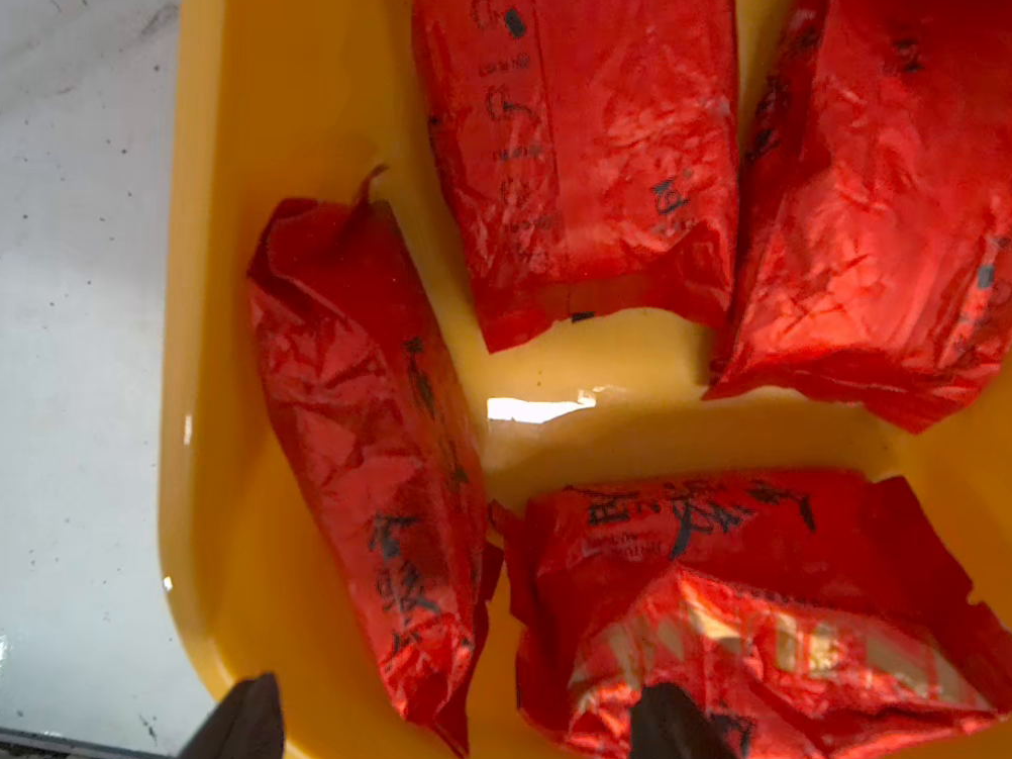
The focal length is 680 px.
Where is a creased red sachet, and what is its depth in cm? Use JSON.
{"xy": [356, 366], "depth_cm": 10.3}
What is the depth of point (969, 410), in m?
0.15
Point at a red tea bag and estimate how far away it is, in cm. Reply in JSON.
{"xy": [921, 164], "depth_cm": 12.4}
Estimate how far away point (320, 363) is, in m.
0.10
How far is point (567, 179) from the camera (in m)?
0.13
